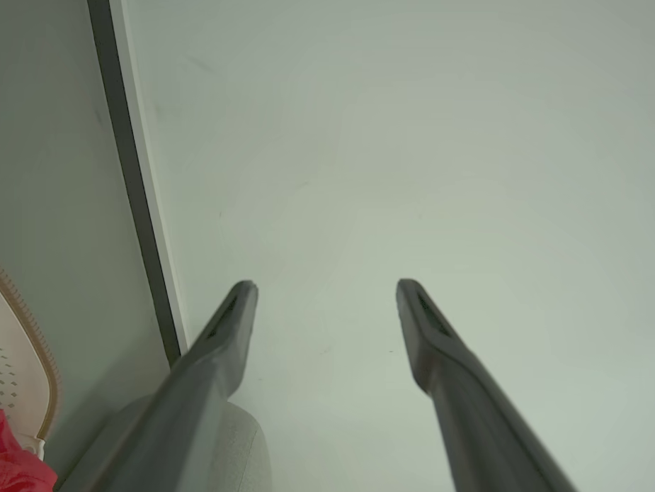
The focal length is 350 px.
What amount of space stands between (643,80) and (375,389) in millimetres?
838

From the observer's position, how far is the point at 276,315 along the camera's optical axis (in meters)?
0.83

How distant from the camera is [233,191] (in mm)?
708

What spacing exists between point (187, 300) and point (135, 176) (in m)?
0.31

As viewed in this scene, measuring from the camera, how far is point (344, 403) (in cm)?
94.2

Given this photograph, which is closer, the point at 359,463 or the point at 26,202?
the point at 26,202

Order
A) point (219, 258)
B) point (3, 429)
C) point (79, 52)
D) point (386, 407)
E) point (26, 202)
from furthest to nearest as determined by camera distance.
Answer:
point (386, 407), point (219, 258), point (79, 52), point (26, 202), point (3, 429)

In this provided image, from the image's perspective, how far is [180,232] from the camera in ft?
2.48

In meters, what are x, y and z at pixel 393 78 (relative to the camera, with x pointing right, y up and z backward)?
(0.112, 0.285, -0.599)

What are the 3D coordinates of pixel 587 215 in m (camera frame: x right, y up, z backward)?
(0.501, 0.058, -0.666)

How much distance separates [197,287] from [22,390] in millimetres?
447

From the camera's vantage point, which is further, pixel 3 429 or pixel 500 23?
pixel 500 23

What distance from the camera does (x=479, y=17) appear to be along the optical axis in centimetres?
55.2

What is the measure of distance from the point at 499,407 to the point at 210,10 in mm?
701

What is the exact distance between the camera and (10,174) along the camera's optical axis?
46.5cm

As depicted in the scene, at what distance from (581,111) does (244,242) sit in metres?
0.67

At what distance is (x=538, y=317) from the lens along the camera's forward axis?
770mm

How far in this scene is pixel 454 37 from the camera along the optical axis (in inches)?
22.27

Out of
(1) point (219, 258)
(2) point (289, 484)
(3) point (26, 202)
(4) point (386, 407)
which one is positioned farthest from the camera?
(2) point (289, 484)

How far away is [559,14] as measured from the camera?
1.768 ft

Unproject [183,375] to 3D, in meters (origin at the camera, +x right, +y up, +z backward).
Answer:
(-0.030, -0.027, -0.071)

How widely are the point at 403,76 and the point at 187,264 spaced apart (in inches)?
23.35
